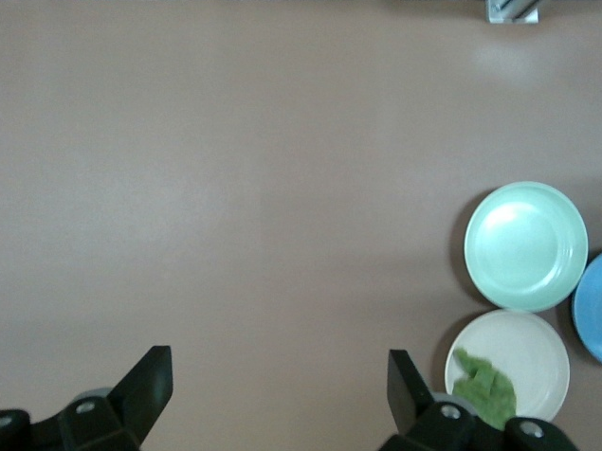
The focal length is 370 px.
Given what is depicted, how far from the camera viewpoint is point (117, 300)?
0.546 metres

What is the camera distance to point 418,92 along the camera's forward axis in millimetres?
574

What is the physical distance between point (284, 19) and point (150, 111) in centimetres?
24.9

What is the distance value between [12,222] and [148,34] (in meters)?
0.343

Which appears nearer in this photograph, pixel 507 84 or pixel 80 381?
pixel 80 381

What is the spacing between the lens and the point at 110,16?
54.9 centimetres

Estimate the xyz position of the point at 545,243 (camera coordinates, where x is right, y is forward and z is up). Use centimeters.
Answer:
(38.8, 57.5, -2.9)

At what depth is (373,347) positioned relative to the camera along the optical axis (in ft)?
1.858

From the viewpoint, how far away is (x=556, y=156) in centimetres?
58.6

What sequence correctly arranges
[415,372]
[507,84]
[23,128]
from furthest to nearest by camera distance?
[507,84] → [23,128] → [415,372]

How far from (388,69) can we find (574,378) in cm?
57.8

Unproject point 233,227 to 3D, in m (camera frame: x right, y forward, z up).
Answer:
(-0.101, 0.556, -0.004)

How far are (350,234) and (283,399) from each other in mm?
272

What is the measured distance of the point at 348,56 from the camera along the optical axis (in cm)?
56.9

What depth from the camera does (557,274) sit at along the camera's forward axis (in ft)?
1.867

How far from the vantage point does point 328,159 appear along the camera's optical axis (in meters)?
0.565

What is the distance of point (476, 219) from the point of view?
56.2 centimetres

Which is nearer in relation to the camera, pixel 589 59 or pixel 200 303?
pixel 200 303

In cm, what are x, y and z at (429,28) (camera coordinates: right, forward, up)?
(20.3, 57.6, 31.0)

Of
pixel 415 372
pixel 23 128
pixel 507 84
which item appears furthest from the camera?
pixel 507 84

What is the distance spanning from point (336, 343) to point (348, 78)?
0.410 metres

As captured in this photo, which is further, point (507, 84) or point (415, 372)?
point (507, 84)

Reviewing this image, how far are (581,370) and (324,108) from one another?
0.589m
